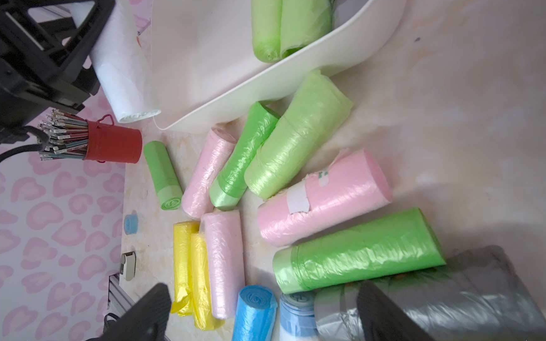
> Give me the direct distance from pixel (429, 214) to pixel (281, 182). (Unit: centimetres) Round it.
around 14 cm
> Give me the direct distance from pixel (218, 177) to pixel (402, 100). (Unit: centimetres) Round it.
around 23 cm
> Give me the direct distance from pixel (278, 328) to pixel (499, 192). (Unit: centimetres) Round it.
around 26 cm
> I want to know how far pixel (402, 100) is from the camera. (Unit: centimetres) Round it.
around 20 cm
> how far away is pixel (281, 182) from the camera in this shot
(Unit: centimetres) Round it.
around 24 cm
